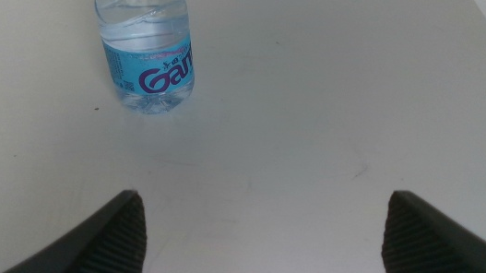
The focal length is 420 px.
At what distance from the camera does the bottle appear? Measure in cm. Reply in plain English.
Estimated at 28 centimetres.
Should the jaws be shifted right to match up with the bottle?
No.
wrist camera vertical offset from the tool axis to the bottle
Measure in cm. Reply in plain English.
The bottle is 4 centimetres up.
